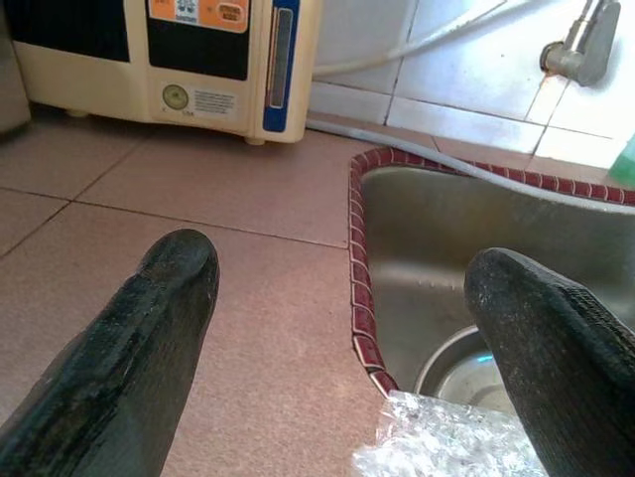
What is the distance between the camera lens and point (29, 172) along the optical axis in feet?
0.87

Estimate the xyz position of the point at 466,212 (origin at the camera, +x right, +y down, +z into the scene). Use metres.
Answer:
(0.163, -0.029, 0.446)

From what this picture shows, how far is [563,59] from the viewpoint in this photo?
0.41m

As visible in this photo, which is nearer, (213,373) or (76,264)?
(213,373)

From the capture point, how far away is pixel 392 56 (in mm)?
437

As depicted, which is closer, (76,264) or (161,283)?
(161,283)

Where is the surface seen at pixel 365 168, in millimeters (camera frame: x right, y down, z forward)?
(43, -68, 388)

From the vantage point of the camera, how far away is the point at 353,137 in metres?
0.42

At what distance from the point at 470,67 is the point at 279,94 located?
0.845ft

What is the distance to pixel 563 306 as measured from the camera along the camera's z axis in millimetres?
71

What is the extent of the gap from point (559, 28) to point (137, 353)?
521 mm

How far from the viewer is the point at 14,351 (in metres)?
0.16

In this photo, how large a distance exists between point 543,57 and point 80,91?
1.506 feet

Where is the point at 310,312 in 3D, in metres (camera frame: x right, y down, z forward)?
(-0.006, 0.039, 0.209)

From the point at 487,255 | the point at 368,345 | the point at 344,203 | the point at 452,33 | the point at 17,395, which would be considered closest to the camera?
the point at 487,255

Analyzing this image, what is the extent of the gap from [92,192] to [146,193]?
1.30 inches

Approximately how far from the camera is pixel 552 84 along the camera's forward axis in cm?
45.6

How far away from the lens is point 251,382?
17.0cm

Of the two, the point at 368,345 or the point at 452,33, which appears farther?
the point at 452,33

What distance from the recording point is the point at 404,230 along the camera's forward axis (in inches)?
17.82

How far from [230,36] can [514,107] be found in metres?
0.35

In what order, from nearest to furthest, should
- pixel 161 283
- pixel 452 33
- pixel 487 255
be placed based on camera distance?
1. pixel 161 283
2. pixel 487 255
3. pixel 452 33

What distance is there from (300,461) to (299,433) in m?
0.01
